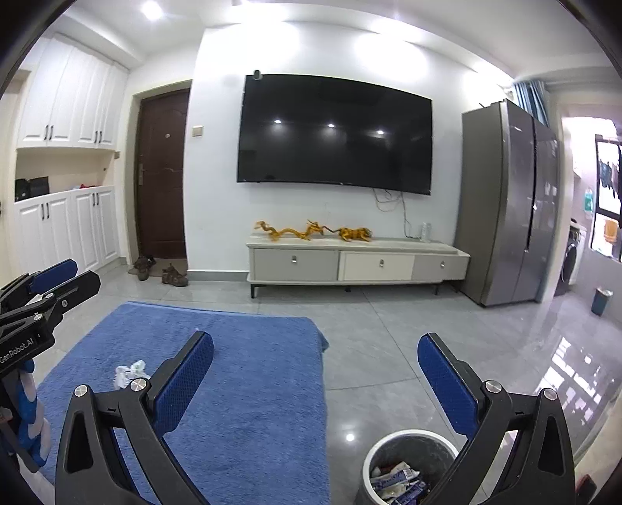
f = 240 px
Find the depth of the white wrapper seen at (130, 373). (Unit: m)
Answer: 0.30
Is the spot at pixel (231, 254) less than 0.97 m out from the lens? Write 1 for yes and 0 for no.
Answer: 0
Of the spot at pixel (395, 215) and the spot at pixel (222, 410), which one is farther from the camera?
Answer: spot at pixel (395, 215)
How far is the spot at pixel (317, 268) from where the picture was taken? (Unit: m)
Answer: 1.68
If I'm looking through this camera, how far away is the spot at pixel (304, 263)? (Unit: m)
Answer: 1.66
the depth at the spot at pixel (176, 432)? (Unit: m)
Answer: 0.25
